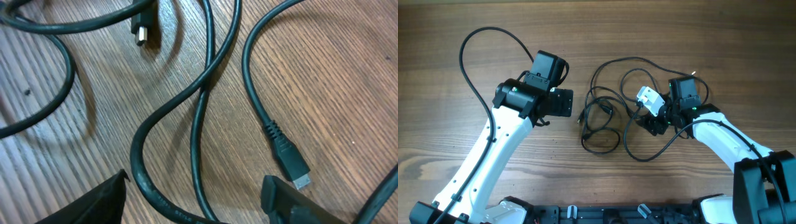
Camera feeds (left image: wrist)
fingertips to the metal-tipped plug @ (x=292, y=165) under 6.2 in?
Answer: yes
